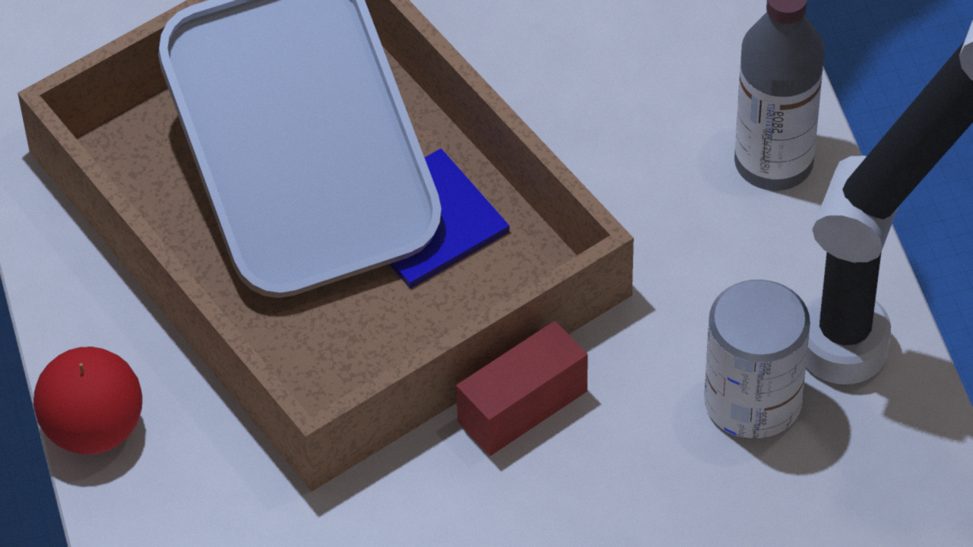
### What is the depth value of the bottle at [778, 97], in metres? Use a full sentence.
Measured from the camera, the bottle at [778, 97] is 2.68 m away.

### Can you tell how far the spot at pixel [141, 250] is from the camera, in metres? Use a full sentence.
The distance from the camera to the spot at pixel [141, 250] is 2.67 m.

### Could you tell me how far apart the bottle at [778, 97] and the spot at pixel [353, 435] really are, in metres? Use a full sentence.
From the bottle at [778, 97] to the spot at pixel [353, 435] it is 0.42 m.

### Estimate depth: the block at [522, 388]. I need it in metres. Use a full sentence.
The block at [522, 388] has a depth from the camera of 2.60 m.

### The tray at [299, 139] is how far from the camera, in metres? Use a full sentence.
The tray at [299, 139] sits 2.73 m from the camera.

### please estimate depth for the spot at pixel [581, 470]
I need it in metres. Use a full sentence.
The z-distance from the camera to the spot at pixel [581, 470] is 2.62 m.

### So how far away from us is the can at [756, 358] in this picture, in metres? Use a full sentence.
In camera coordinates, the can at [756, 358] has a depth of 2.55 m.

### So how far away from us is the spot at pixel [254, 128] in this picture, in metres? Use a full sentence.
The camera is separated from the spot at pixel [254, 128] by 2.73 m.

